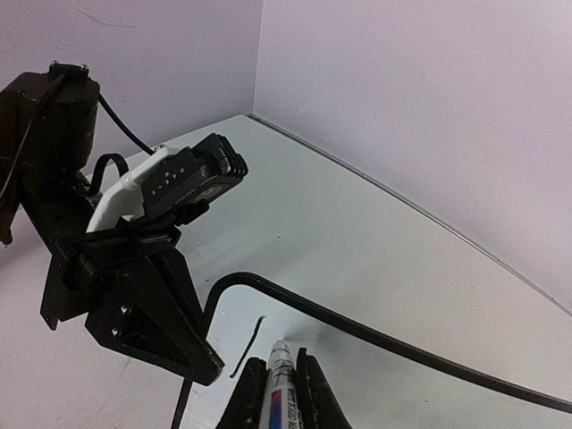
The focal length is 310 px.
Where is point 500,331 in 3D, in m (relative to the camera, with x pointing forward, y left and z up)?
(0.353, -0.326, -0.170)

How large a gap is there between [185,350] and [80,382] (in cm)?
21.6

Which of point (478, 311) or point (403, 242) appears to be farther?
point (403, 242)

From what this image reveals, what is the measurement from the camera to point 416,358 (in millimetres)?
121

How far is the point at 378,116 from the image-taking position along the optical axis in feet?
1.85

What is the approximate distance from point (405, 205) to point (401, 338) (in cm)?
28.1

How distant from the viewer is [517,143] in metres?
0.40

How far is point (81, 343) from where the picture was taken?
28.3cm

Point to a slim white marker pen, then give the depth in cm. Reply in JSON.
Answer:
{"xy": [279, 371], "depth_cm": 8.7}

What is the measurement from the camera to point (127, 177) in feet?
0.48

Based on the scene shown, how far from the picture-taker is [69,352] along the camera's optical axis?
0.27 metres

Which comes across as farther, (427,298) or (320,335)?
(427,298)

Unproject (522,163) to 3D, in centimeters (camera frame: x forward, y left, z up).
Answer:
(40.1, -40.7, 8.9)

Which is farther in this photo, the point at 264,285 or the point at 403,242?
the point at 403,242

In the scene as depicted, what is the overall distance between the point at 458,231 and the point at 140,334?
58.2 centimetres

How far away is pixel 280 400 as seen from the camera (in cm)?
6.8

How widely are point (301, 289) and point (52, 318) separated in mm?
299

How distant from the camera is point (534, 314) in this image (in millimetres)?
377
